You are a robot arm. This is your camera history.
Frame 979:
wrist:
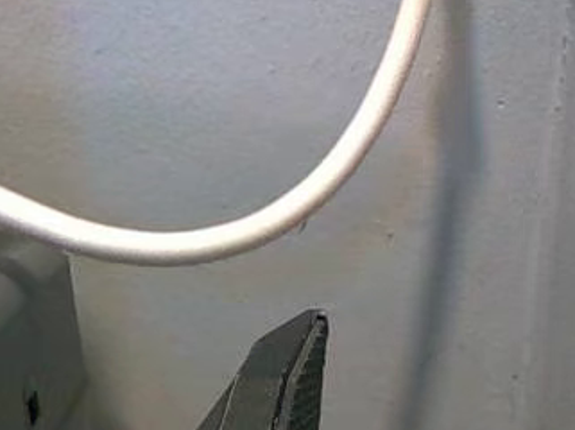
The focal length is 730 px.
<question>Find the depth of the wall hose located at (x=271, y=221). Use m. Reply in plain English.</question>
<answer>The wall hose located at (x=271, y=221) has a depth from the camera of 0.399 m.</answer>
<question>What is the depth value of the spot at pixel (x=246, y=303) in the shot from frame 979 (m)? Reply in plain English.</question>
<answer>The range from the camera to the spot at pixel (x=246, y=303) in the shot from frame 979 is 0.536 m.</answer>
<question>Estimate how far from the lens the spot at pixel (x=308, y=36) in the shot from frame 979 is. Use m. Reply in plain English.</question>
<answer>The camera is separated from the spot at pixel (x=308, y=36) in the shot from frame 979 by 0.490 m.</answer>
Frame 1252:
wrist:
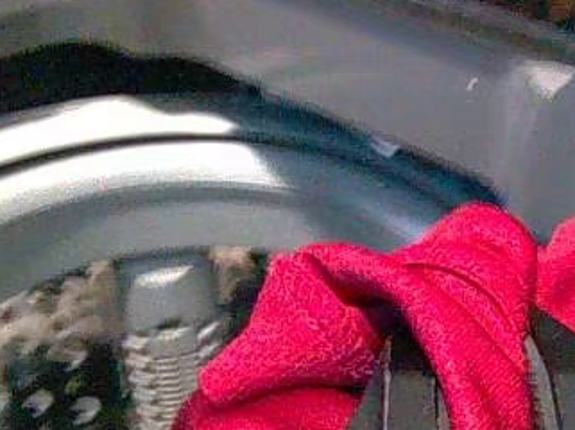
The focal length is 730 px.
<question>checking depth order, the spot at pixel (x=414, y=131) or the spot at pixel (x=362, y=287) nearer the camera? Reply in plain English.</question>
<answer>For the spot at pixel (x=414, y=131) versus the spot at pixel (x=362, y=287), closer to the camera is the spot at pixel (x=362, y=287).</answer>
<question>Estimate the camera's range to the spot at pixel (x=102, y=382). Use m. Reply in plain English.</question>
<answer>The camera is separated from the spot at pixel (x=102, y=382) by 0.571 m.</answer>
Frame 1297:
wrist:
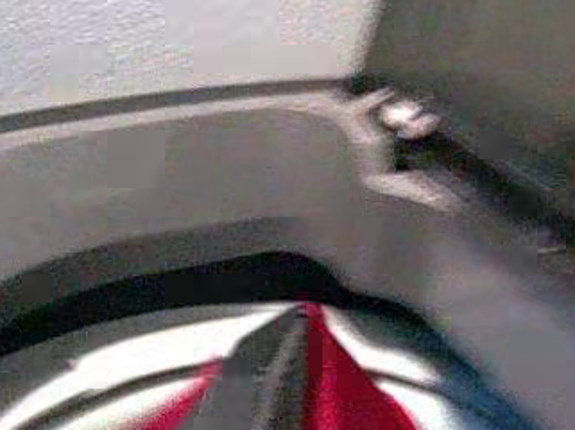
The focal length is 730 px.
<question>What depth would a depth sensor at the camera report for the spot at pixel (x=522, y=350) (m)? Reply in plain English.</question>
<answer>Measured from the camera, the spot at pixel (x=522, y=350) is 0.306 m away.</answer>
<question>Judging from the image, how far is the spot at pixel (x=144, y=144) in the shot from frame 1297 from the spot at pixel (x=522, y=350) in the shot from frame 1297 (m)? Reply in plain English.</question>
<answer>Straight-line distance, the spot at pixel (x=144, y=144) in the shot from frame 1297 to the spot at pixel (x=522, y=350) in the shot from frame 1297: 0.198 m.</answer>
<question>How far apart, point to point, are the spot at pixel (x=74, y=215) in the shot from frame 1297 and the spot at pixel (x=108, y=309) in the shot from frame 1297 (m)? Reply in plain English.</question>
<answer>The vector from the spot at pixel (x=74, y=215) in the shot from frame 1297 to the spot at pixel (x=108, y=309) in the shot from frame 1297 has a length of 0.060 m.</answer>
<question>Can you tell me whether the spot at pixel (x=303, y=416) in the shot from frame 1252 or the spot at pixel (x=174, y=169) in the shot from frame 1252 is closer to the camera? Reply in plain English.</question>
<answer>Of the spot at pixel (x=303, y=416) in the shot from frame 1252 and the spot at pixel (x=174, y=169) in the shot from frame 1252, the lower depth value goes to the spot at pixel (x=303, y=416) in the shot from frame 1252.</answer>
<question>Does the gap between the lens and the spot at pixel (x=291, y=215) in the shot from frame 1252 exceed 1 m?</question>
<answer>nope</answer>
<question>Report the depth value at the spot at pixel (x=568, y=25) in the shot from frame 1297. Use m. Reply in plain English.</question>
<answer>The range from the camera to the spot at pixel (x=568, y=25) in the shot from frame 1297 is 0.299 m.</answer>
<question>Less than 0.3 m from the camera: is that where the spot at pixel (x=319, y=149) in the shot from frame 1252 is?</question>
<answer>nope</answer>
